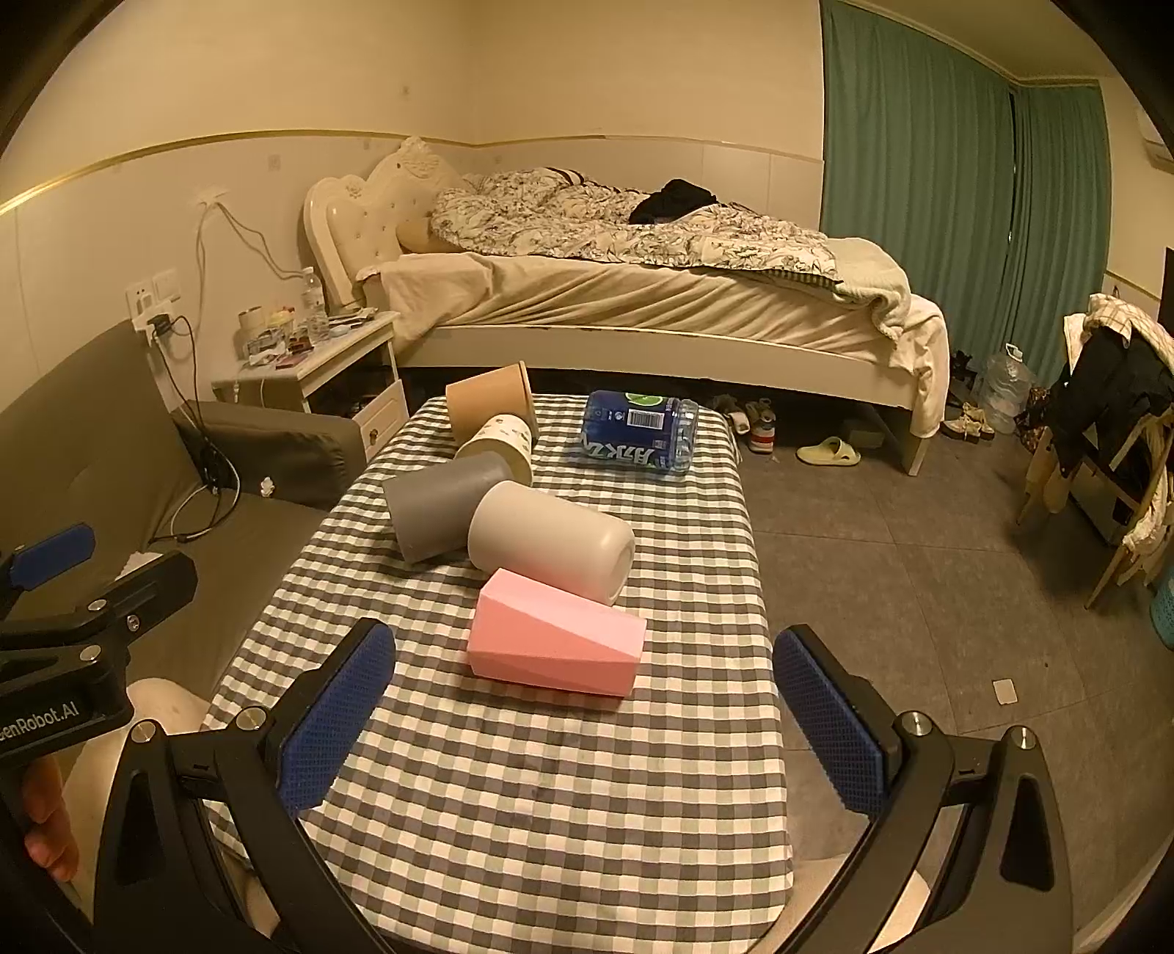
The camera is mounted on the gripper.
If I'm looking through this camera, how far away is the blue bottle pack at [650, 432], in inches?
16.9 in.
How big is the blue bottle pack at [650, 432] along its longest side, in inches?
4.4 in.
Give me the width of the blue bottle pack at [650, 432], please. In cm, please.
7.1 cm.
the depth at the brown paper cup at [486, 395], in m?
0.450 m.
